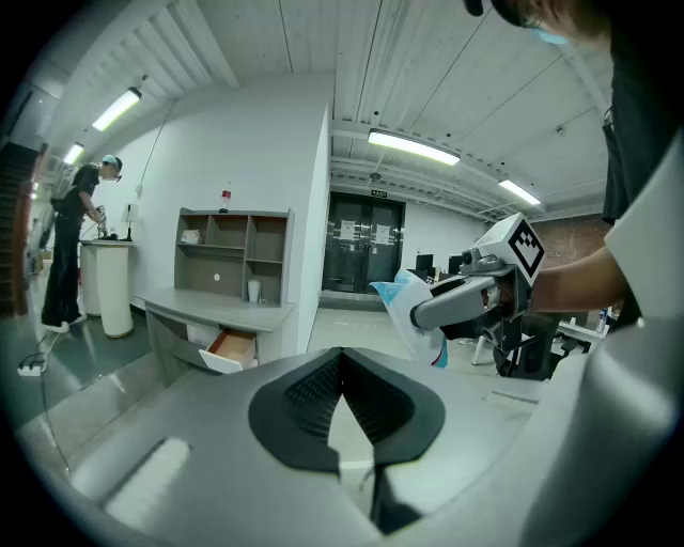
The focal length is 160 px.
From the white cup at pixel 253,291 to the spot at 329,275 it is 275.5 cm.
The spot at 329,275 is at a depth of 371.1 cm.
Comparing the white cup at pixel 253,291 and the spot at 336,157, the more distant object is the spot at 336,157.
In this image, the depth of the spot at 415,339 is roughly 16.7 cm.
Relative to the camera, the spot at 360,250 sits at a depth of 372.6 cm.
